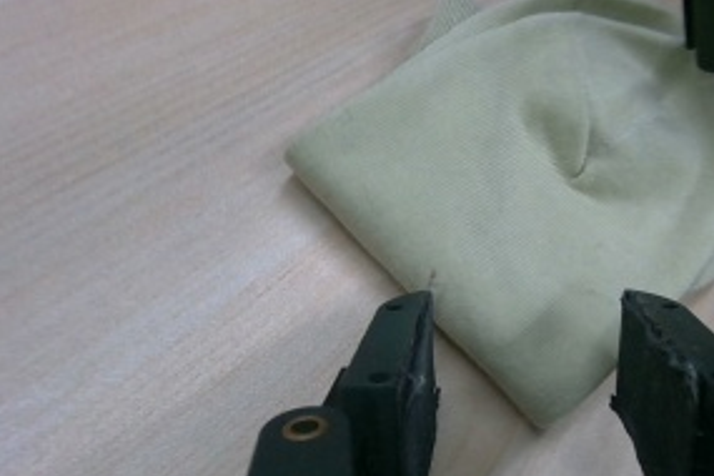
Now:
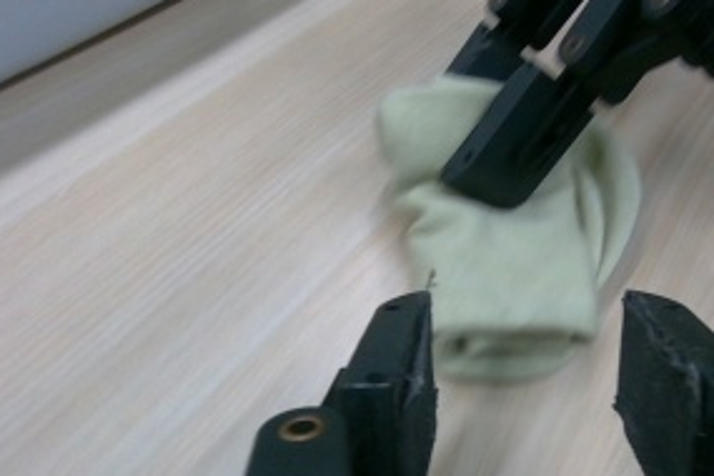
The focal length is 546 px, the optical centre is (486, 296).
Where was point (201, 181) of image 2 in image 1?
[234, 31]
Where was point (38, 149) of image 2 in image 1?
out of view
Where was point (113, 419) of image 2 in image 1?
[96, 311]
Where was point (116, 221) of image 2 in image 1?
[117, 54]
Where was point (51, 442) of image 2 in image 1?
[4, 326]
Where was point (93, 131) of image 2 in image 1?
out of view
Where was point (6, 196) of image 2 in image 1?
out of view
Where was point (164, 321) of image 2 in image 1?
[172, 198]
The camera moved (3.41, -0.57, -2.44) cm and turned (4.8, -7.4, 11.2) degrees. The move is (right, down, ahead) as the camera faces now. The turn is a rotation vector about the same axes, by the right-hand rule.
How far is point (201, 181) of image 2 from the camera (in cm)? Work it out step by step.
In image 1: (234, 31)
Lens distortion: small
Corrected for the turn = (234, 31) rotated by (-4.8, 7.4, -11.2) degrees = (283, 140)
Disparity in x = 283 - 201 = 82 px
Pixels from centre = 283 - 486 = -203 px
Depth = (focal length * move right - pixels from centre * move ahead) / disparity = (546 * 3.41 - (-203) * (-2.44)) / 82 = (1861.86 - 495.32) / 82 = 1366.54 / 82 = 16.7 cm
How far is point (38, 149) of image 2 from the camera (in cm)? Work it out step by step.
In image 1: out of view, so can't triangulate
Estimated depth ≈ 16.4 cm
